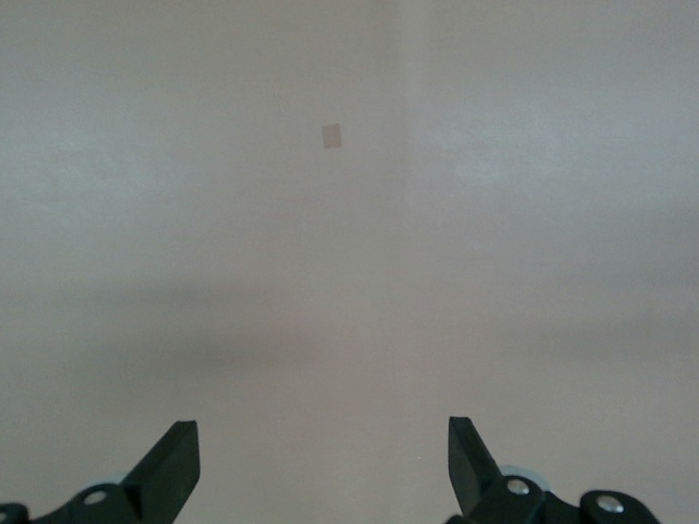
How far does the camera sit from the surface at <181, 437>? 137 millimetres
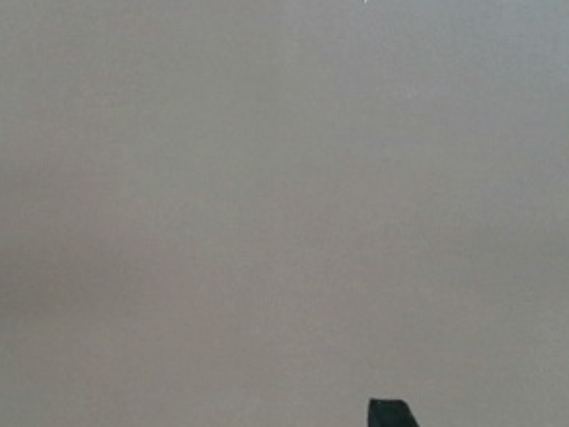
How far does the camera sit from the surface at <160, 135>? 566 millimetres
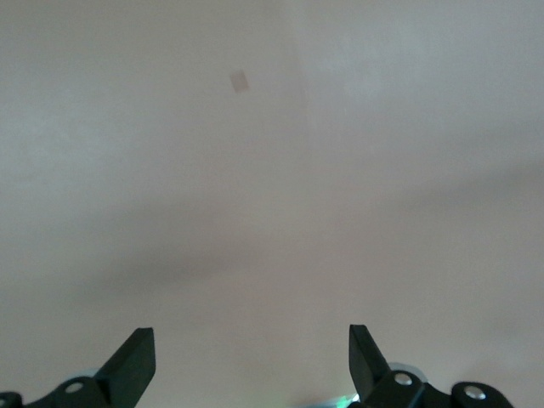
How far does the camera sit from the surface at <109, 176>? 546 millimetres
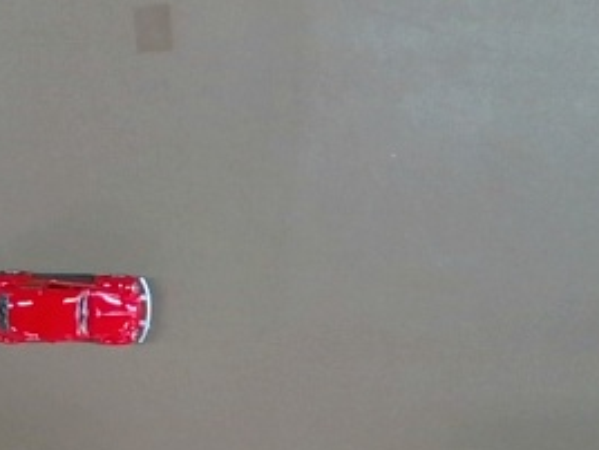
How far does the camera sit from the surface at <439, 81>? 588 millimetres
